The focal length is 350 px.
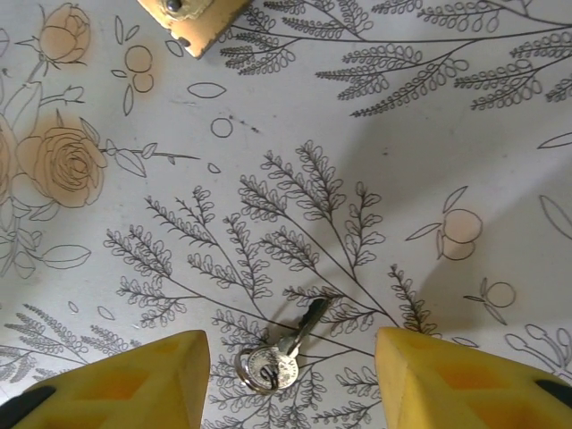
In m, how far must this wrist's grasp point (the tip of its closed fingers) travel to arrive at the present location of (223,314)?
0.026

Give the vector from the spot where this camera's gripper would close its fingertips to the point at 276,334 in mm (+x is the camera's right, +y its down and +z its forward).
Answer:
(-5, 1, 12)

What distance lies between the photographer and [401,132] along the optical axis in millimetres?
88

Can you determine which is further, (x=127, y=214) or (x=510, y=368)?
(x=127, y=214)

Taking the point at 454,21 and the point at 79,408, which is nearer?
the point at 79,408

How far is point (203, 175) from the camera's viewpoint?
0.102m

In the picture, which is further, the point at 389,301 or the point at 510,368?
the point at 389,301

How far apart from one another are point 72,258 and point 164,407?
77 mm

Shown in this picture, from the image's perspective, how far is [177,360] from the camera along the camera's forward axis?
0.074m

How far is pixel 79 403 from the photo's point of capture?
60 mm

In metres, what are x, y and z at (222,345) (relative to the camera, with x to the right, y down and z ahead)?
(-0.021, 0.041, 0.110)

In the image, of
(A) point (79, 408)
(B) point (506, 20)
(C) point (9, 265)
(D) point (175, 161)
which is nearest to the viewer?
(A) point (79, 408)

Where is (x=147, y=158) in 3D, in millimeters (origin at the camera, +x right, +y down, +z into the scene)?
(-43, -17, 105)

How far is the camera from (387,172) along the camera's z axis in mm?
90

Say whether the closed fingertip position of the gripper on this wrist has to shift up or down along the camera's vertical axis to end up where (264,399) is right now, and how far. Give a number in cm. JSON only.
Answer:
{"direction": "down", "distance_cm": 2.3}

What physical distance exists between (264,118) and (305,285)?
0.158ft

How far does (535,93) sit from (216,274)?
96mm

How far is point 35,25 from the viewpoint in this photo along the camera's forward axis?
107mm

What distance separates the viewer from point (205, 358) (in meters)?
0.092

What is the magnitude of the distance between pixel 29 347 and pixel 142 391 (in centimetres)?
9.7

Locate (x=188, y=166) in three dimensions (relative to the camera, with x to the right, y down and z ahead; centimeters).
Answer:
(-3.0, -1.4, 10.3)

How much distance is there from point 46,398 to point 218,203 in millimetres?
59

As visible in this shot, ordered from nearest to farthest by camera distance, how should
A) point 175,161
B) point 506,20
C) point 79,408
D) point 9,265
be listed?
point 79,408 → point 506,20 → point 175,161 → point 9,265

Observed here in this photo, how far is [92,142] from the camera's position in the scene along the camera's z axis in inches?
4.28

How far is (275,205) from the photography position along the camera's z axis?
9.9cm

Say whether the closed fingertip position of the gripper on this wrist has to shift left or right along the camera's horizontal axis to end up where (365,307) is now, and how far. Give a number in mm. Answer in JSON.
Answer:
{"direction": "right", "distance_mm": 20}

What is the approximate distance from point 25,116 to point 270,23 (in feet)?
0.282
